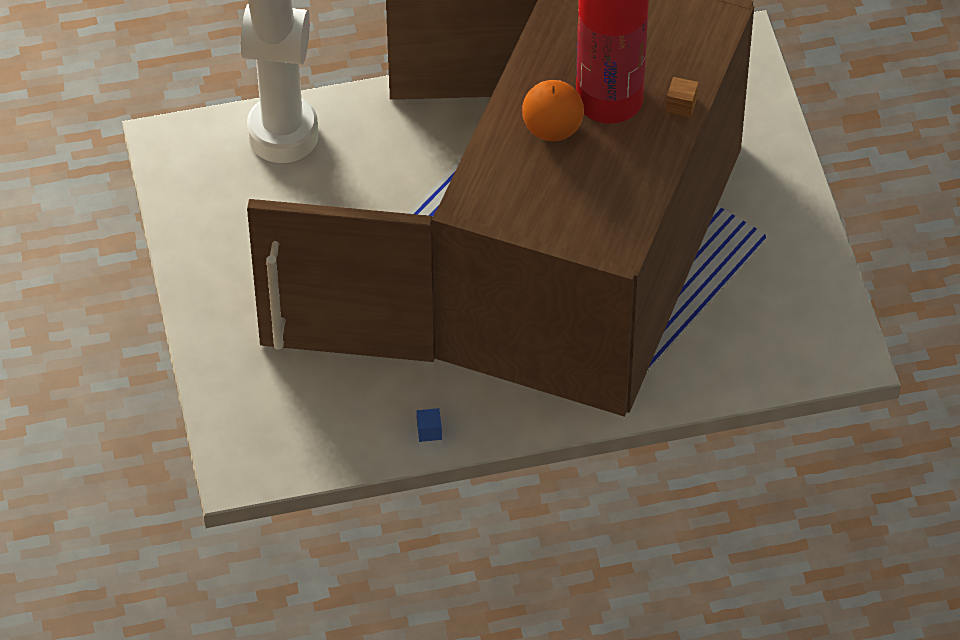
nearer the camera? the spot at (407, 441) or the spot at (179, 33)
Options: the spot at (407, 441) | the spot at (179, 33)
the spot at (407, 441)
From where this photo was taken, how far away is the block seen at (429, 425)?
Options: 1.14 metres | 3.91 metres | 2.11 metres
3.91 metres
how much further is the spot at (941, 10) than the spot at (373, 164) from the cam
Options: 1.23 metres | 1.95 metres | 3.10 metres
1.23 metres
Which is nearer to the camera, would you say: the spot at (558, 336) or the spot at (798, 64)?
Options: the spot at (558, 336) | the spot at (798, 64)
the spot at (558, 336)
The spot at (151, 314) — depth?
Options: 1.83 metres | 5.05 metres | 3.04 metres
5.05 metres
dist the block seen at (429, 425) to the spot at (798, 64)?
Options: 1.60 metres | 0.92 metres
1.60 metres
